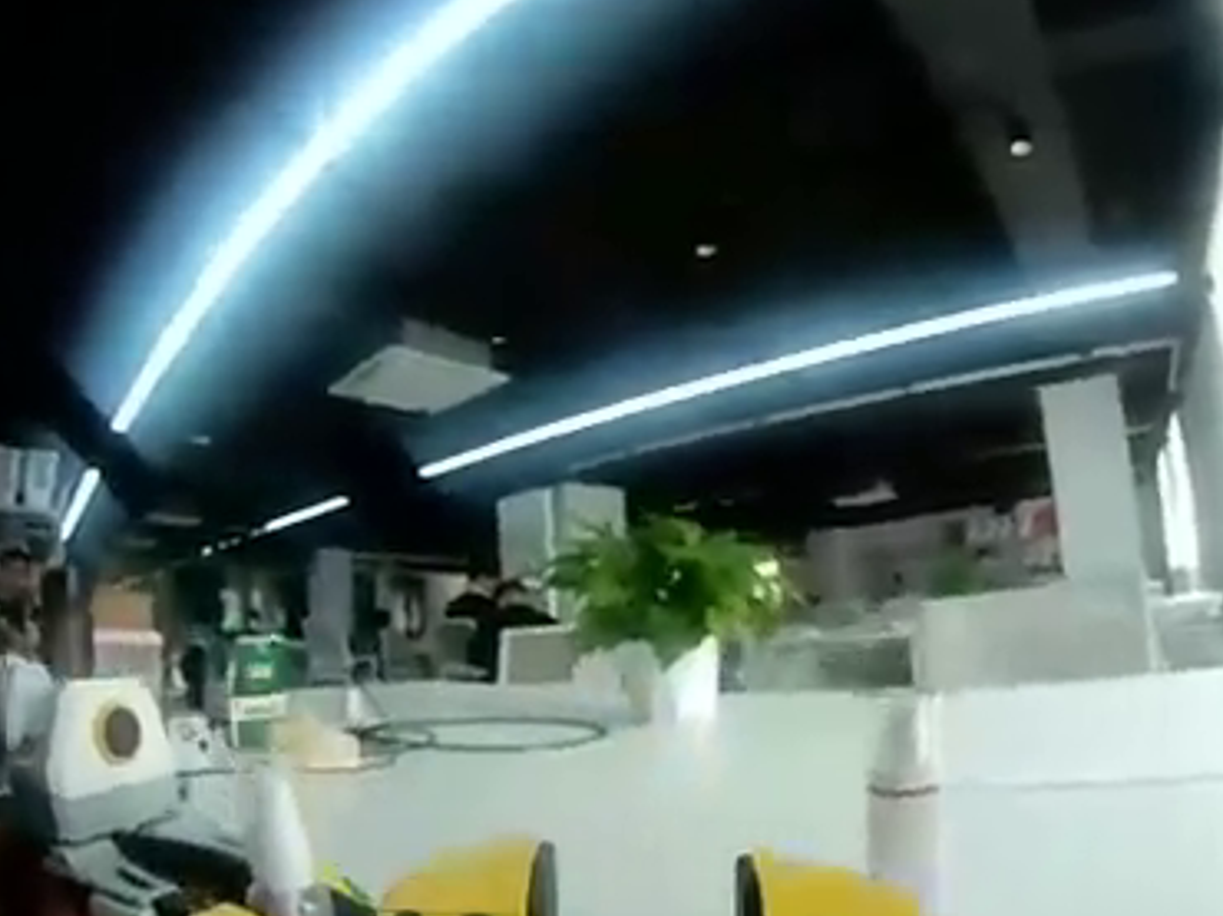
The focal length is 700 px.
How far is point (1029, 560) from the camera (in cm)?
505.5
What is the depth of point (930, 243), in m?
3.244
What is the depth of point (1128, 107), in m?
2.193
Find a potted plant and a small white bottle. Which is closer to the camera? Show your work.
Potted plant: at (675, 586), depth ~ 99.8 cm
Small white bottle: at (910, 745), depth ~ 27.5 cm
Compare the depths: 27.5 < 99.8
Answer: small white bottle
